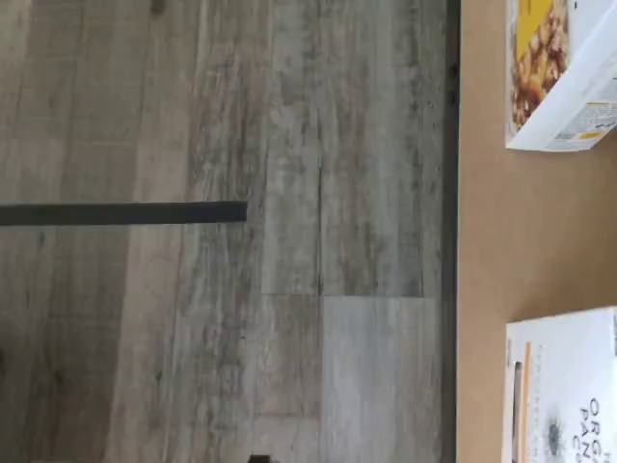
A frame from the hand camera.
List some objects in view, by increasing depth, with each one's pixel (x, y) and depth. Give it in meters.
- white yellow food box: [560, 397], 0.271 m
- white yellow food box: [561, 60], 0.301 m
- black metal bar: [201, 212], 0.504 m

